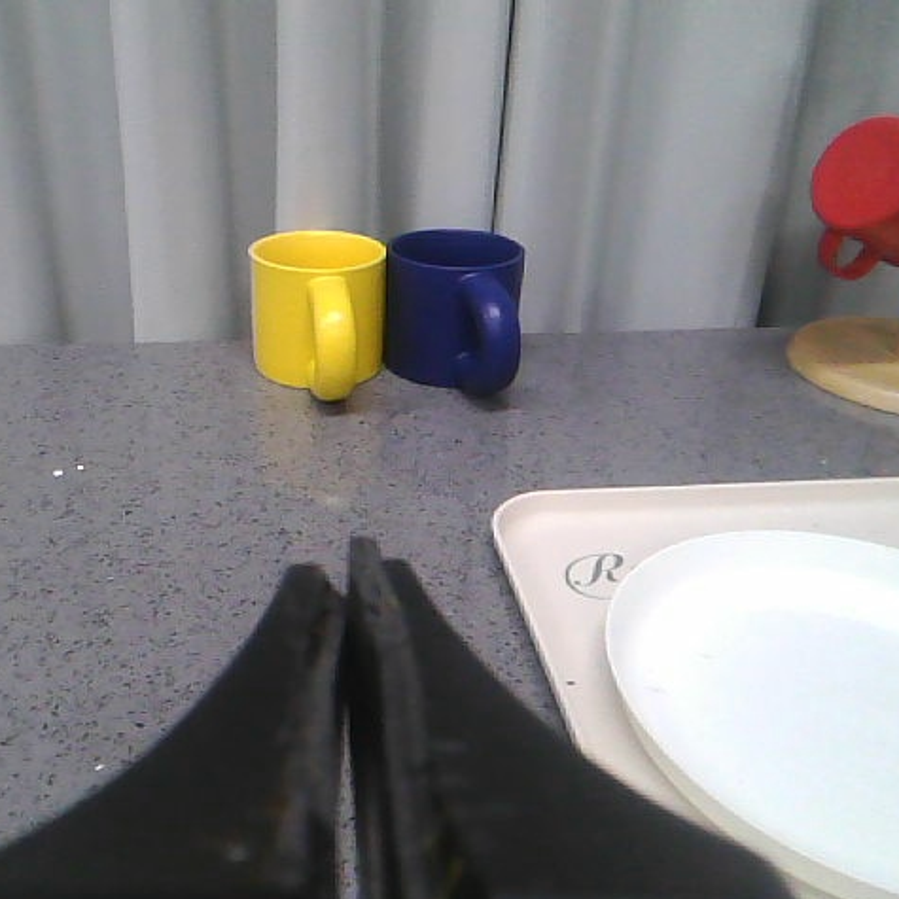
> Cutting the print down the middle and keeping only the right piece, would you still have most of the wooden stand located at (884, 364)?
Yes
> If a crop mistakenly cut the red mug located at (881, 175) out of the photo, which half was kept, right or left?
Left
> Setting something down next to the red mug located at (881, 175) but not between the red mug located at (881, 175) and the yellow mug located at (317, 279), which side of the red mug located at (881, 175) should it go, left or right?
Right
